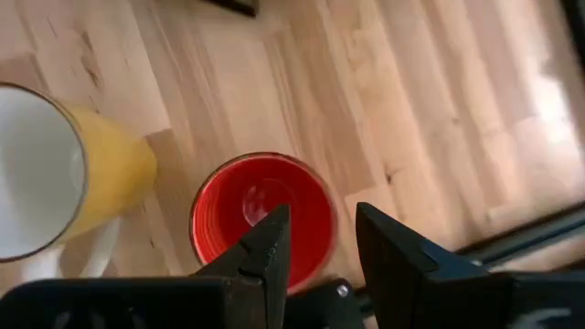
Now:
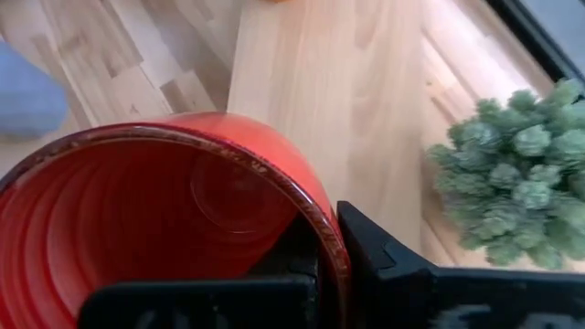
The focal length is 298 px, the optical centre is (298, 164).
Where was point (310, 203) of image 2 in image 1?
moved
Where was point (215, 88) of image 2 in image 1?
out of view
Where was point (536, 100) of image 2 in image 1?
out of view
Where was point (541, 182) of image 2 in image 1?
out of view
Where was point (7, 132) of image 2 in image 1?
out of view
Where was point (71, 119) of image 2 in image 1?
out of view
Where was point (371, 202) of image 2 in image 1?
out of view
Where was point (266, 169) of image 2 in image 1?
moved
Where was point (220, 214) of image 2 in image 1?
out of view
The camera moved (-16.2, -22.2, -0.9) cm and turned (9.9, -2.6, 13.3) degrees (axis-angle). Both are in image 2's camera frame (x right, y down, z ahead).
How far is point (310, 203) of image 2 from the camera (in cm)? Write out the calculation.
Match in image 1: it moved, so can't triangulate
Depth ≈ 7.0 cm
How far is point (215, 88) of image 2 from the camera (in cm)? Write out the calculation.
Match in image 1: out of view, so can't triangulate
Depth ≈ 34.8 cm
